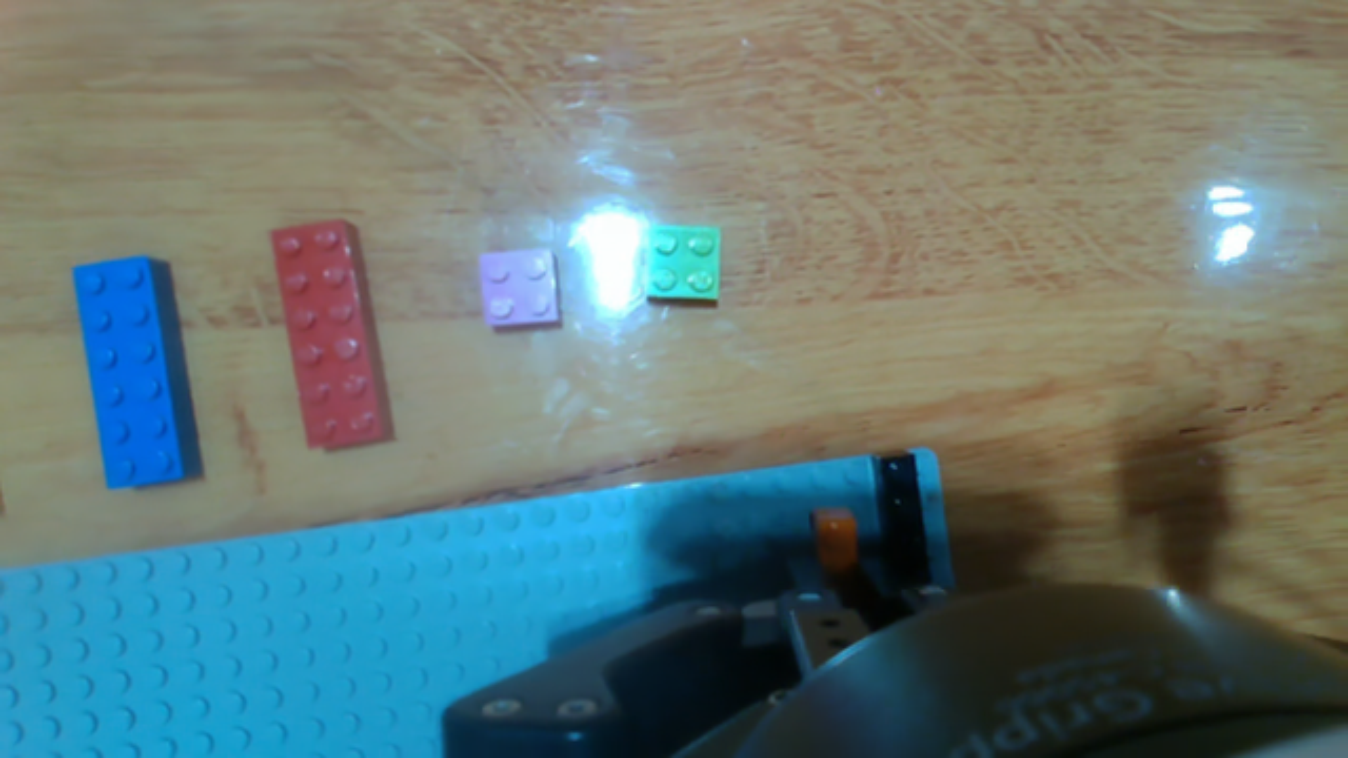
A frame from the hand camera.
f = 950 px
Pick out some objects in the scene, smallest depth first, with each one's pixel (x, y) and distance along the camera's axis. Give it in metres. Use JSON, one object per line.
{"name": "blue lego brick", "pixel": [135, 356], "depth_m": 0.204}
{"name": "red lego brick", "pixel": [333, 344], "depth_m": 0.208}
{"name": "blue lego baseplate", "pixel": [346, 639], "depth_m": 0.209}
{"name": "purple lego brick", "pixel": [519, 287], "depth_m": 0.211}
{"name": "green lego brick", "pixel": [683, 262], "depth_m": 0.213}

